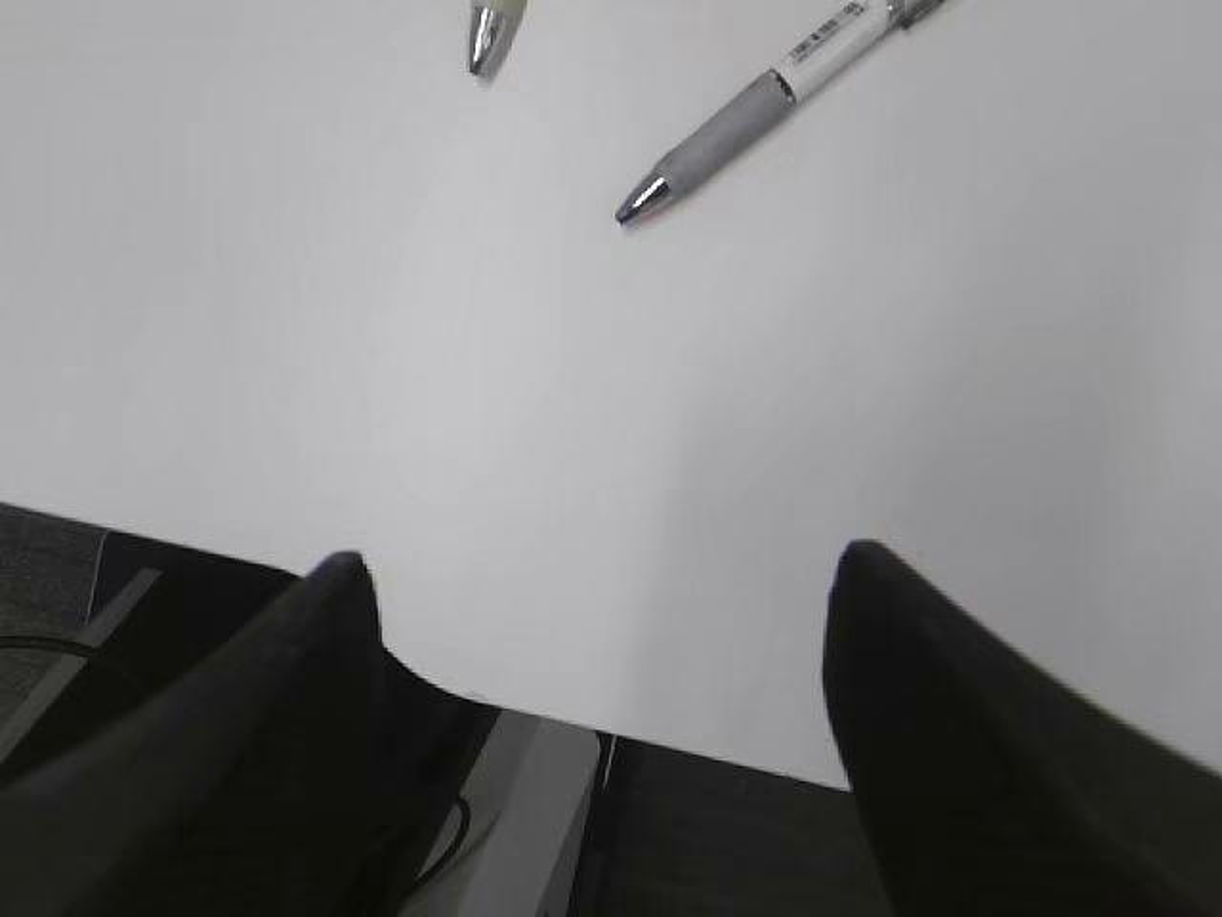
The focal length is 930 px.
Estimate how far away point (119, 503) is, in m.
0.27
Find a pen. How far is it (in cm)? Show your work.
Pixel: (739, 132)
Edges: (756, 79), (785, 117)
Apparent size = sqrt((785 - 756)^2 + (117 - 79)^2) = 48 px
Actual size: about 1.2 cm
Distance from the camera = focal length * actual size / apparent size = 930 * 1.2 / 48 = 23.2 cm
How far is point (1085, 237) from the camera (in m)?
0.24
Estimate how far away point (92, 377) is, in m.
0.26
